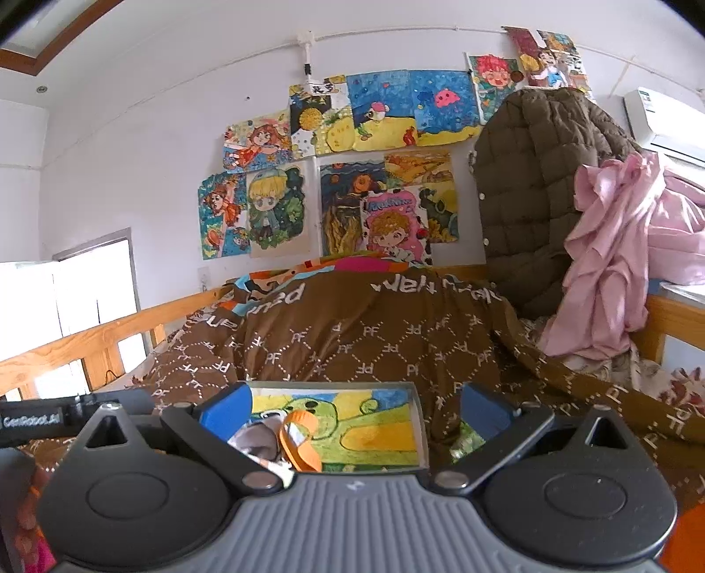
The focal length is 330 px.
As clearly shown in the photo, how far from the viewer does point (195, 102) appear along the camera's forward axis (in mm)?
1224

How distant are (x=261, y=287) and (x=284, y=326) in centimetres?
42.5

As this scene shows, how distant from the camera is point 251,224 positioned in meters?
1.295

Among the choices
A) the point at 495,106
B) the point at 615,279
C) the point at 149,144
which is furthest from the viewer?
the point at 149,144

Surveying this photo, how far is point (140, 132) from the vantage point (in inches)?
50.58

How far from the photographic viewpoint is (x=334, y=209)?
123.9 cm

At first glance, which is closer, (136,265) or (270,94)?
(270,94)

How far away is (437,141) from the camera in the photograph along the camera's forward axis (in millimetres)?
1128

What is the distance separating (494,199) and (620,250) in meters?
0.488

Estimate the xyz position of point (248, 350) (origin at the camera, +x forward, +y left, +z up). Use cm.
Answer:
(72.0, 25.0, -10.2)

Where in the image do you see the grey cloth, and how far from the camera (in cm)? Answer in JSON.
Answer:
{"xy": [256, 441], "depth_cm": 40.7}

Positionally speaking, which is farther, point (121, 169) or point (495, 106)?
point (121, 169)

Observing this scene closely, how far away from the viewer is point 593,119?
659 millimetres

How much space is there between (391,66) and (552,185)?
89.9 cm

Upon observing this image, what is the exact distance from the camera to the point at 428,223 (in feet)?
3.927

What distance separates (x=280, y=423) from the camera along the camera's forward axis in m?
0.423

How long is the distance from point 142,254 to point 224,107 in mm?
837

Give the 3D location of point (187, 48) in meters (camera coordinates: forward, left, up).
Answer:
(1.164, 0.909, 1.386)
